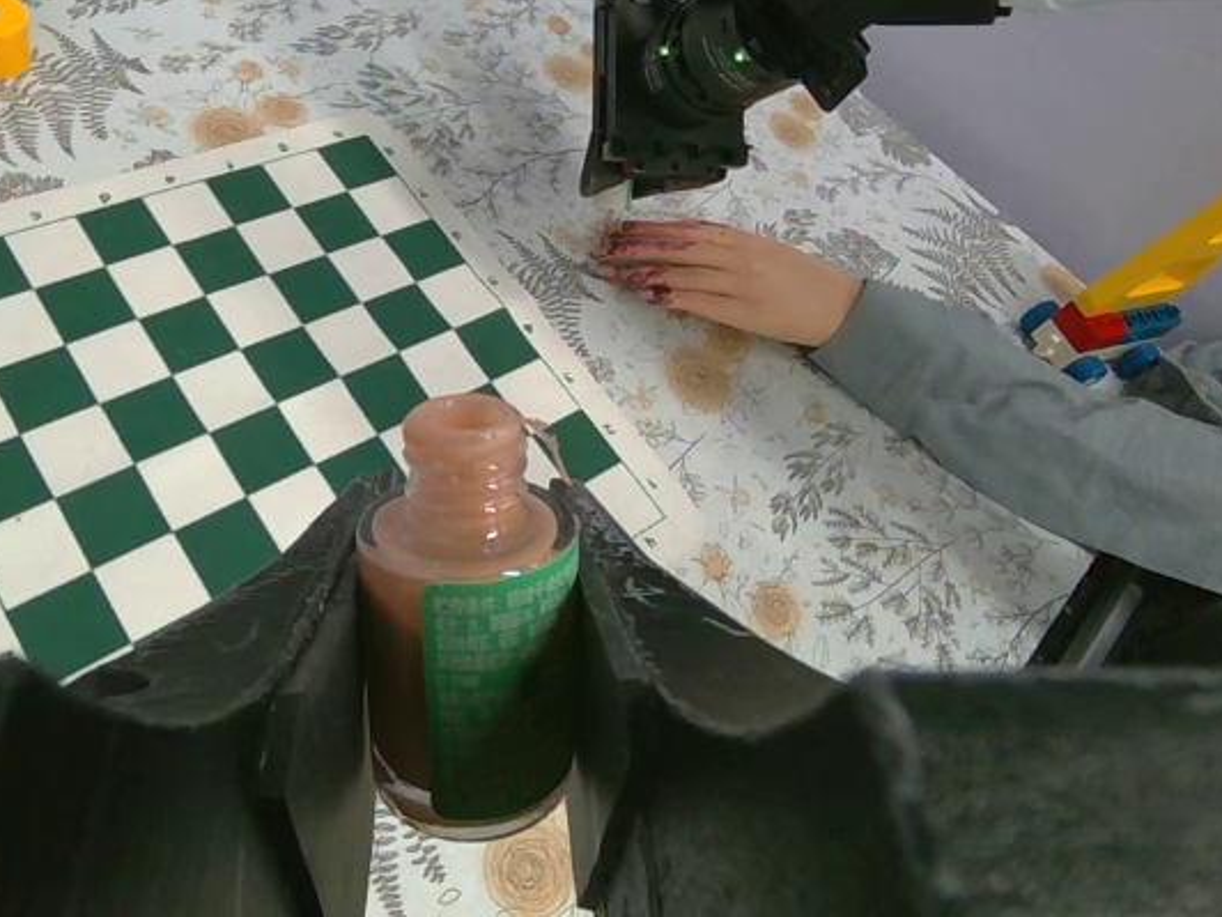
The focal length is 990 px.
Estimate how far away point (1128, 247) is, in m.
0.754
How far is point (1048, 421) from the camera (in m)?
0.574
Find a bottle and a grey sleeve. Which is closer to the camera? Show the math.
Bottle: at (469, 628), depth ≈ 10.5 cm
Grey sleeve: at (1151, 486), depth ≈ 56.3 cm
Depths: 10.5 < 56.3
Closer: bottle
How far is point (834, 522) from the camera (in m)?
0.553
